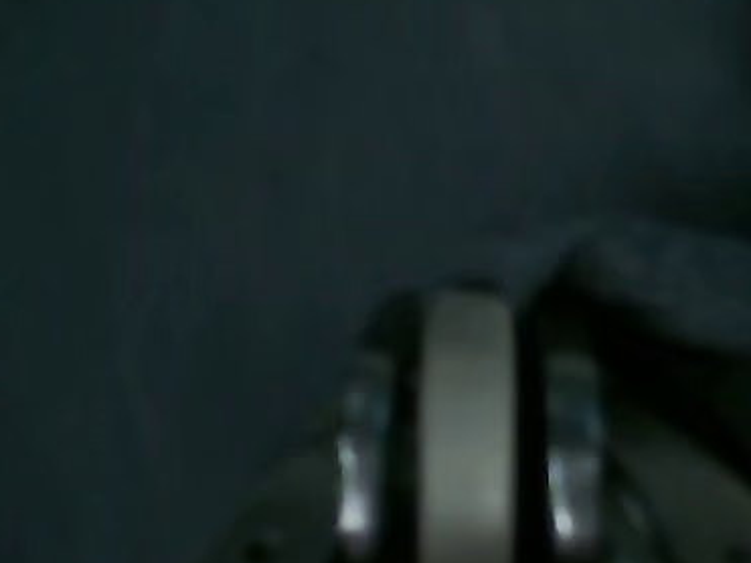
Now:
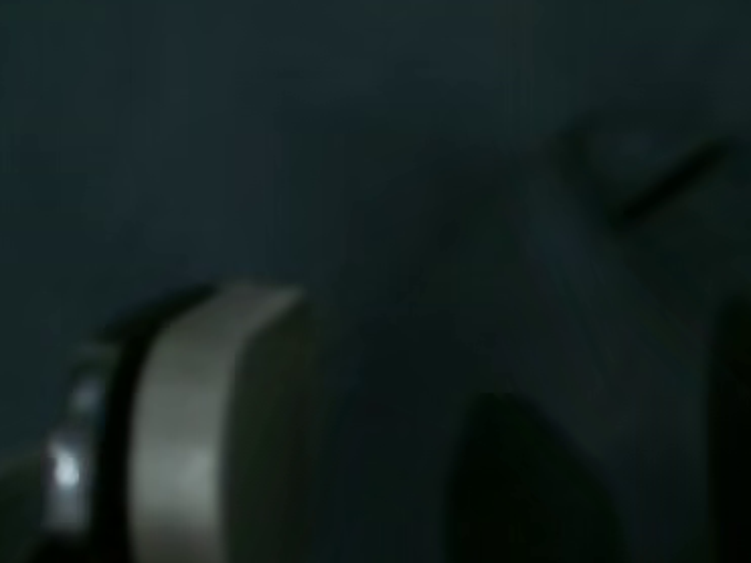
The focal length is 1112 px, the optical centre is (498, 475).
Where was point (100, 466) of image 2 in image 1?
on the gripper
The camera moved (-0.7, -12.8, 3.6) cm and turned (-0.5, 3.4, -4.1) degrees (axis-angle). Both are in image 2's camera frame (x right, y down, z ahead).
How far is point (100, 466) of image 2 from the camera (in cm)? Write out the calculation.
Same point in image 1: it moves with the camera, so can't triangulate
Depth ≈ 8.6 cm
